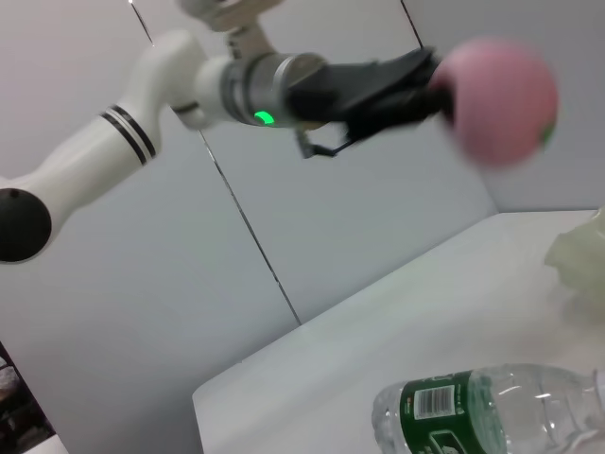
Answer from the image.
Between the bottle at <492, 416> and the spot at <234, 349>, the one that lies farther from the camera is the spot at <234, 349>.
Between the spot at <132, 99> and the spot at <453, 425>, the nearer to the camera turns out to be the spot at <453, 425>.
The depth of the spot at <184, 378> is 900 mm.
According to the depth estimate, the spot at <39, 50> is 826 mm from the camera.
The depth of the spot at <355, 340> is 761 mm.
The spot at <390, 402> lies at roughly 437 mm from the camera.
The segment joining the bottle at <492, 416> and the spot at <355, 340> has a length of 381 mm.
